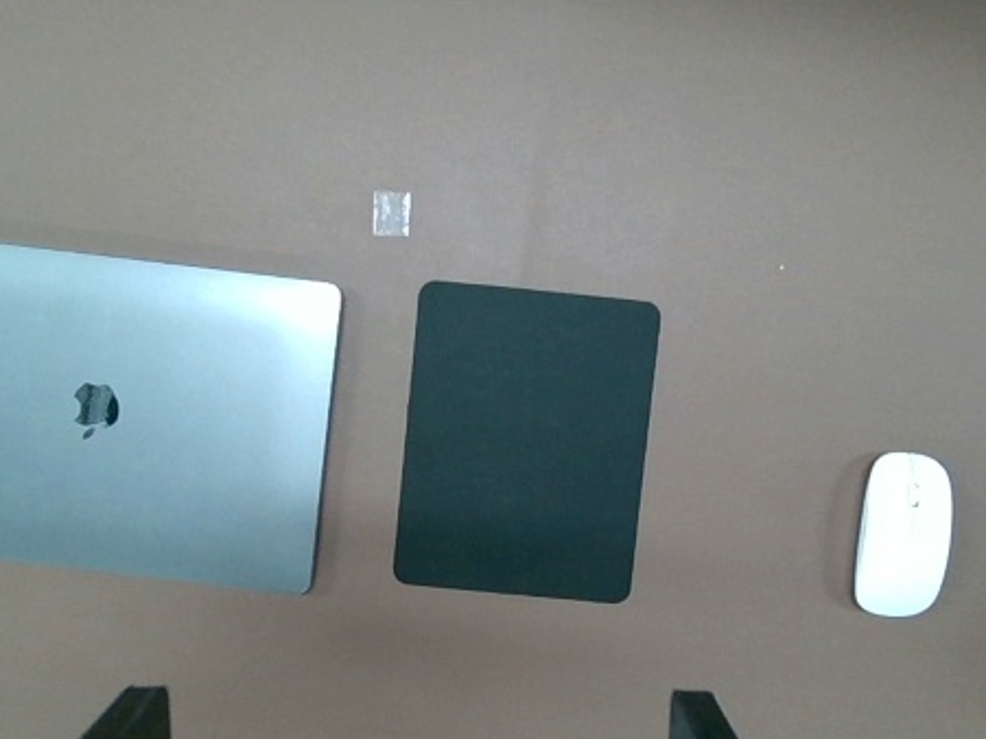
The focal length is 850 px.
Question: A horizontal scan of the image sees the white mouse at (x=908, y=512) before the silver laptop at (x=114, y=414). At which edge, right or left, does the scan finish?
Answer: left

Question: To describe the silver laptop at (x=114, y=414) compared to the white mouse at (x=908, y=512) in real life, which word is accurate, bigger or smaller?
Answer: bigger

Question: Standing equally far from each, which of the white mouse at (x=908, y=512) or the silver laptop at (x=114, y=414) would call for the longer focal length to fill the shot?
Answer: the white mouse

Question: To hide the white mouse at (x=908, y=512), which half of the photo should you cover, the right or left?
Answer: right

